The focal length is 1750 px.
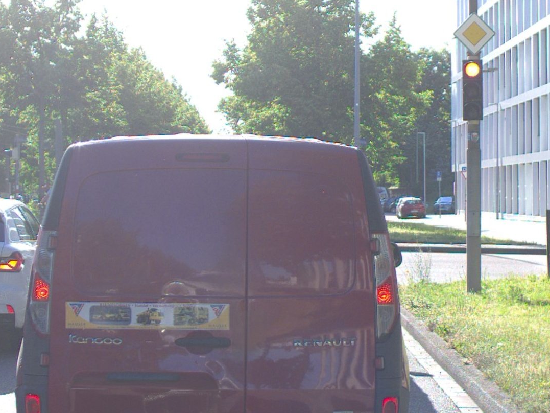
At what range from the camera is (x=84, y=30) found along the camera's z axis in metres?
68.0

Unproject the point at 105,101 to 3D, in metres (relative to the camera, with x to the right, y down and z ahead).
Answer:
(-6.66, -4.06, 68.77)

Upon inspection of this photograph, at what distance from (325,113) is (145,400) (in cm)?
5858

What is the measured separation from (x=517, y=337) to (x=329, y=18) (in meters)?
51.5

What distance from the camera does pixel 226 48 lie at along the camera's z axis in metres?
70.1

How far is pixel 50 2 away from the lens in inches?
2713

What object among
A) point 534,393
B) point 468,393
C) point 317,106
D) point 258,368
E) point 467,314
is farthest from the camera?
point 317,106

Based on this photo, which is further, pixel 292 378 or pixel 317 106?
pixel 317 106

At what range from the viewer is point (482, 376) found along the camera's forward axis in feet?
45.7

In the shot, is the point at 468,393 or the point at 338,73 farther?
the point at 338,73

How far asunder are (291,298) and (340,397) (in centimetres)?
47

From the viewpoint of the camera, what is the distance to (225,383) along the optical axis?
730cm

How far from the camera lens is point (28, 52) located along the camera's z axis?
2655 inches

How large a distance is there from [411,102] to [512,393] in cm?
5689

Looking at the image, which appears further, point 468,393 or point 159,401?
point 468,393

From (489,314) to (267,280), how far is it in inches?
473

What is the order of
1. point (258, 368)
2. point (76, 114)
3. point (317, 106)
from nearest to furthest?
point (258, 368)
point (317, 106)
point (76, 114)

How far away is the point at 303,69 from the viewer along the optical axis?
6596cm

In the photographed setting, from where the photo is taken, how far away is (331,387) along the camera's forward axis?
7.48 meters

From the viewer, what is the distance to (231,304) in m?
7.48

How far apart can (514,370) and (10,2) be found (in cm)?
5803

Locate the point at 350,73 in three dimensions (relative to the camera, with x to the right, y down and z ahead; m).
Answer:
(2.87, -5.05, 67.01)

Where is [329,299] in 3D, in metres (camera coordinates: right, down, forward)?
(0.23, 0.40, 7.50)
